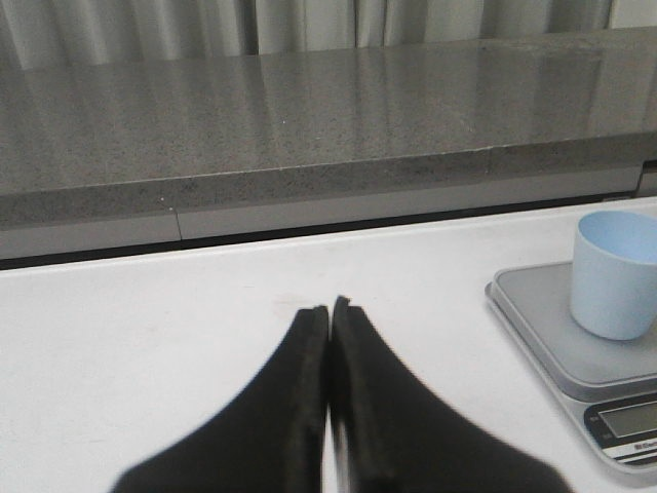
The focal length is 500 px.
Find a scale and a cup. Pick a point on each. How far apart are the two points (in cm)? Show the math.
Scale: pixel (603, 379), depth ≈ 36.4 cm
Cup: pixel (614, 259), depth ≈ 35.9 cm
Gap in the image plane ≈ 8.7 cm
Depth gap = 36.4 - 35.9 = 0.5 cm
Straight-line distance = √(gap in the image plane² + depth gap²) = √(8.7² + 0.5²) = 8.7 cm
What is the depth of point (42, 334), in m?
0.486
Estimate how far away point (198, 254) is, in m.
0.595
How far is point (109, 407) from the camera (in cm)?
40.9
